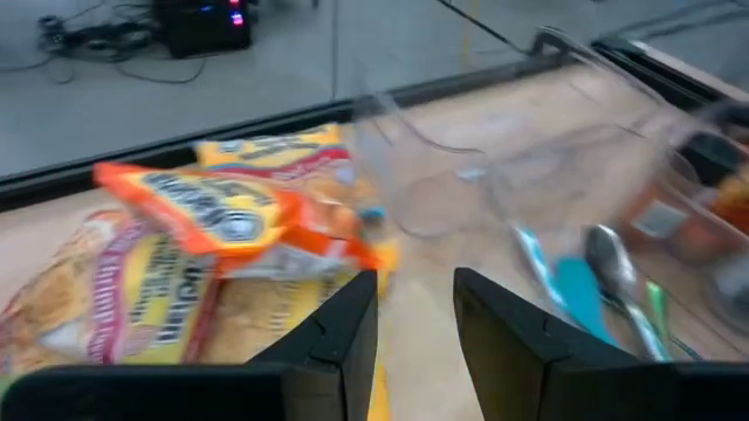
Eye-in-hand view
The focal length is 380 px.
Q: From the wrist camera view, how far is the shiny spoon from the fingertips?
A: 10.9 inches
